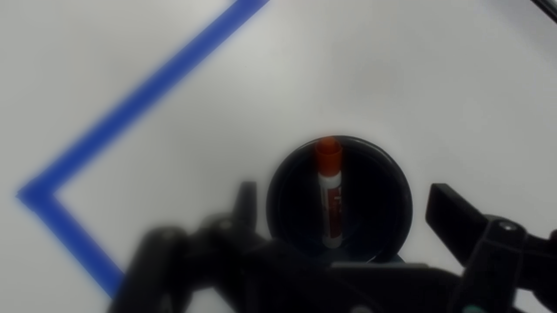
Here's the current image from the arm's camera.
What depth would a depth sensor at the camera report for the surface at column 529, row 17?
Somewhere near 13.0 inches.
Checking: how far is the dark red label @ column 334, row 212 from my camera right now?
It's roughly 9.7 inches from the lens.
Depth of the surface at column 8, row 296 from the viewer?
I'd estimate 12.1 inches.
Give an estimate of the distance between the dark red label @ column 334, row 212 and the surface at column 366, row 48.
7.2 inches or so.
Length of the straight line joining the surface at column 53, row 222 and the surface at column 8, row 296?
Just about 3.1 inches.
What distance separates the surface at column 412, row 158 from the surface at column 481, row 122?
Approximately 3.1 inches.
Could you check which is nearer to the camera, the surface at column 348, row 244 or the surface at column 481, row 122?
The surface at column 348, row 244 is nearer the lens.
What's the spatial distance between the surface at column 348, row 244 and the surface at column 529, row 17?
It's about 11.9 inches.
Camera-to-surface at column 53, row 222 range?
The depth is 12.3 inches.
